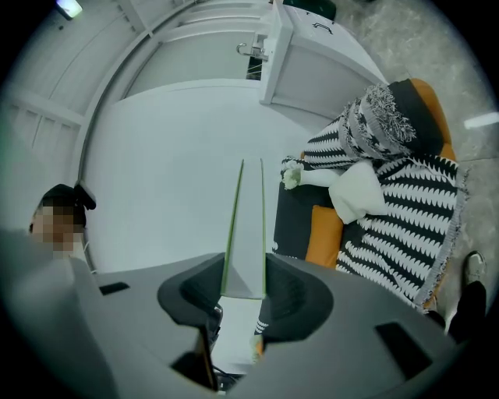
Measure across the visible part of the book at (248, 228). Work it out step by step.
Actual size ≈ 3.7 cm
Opposite edges: (229, 228), (265, 228)
Apparent size = 265 - 229 = 36 px
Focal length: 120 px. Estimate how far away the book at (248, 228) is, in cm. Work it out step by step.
Depth = focal length * actual size / apparent size = 120 * 3.7 / 36 = 12.3 cm
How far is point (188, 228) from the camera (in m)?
0.674
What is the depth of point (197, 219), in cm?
67.4
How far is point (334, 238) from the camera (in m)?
0.433
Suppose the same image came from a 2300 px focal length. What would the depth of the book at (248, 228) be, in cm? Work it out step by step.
Depth = focal length * actual size / apparent size = 2300 * 3.7 / 36 = 236.4 cm
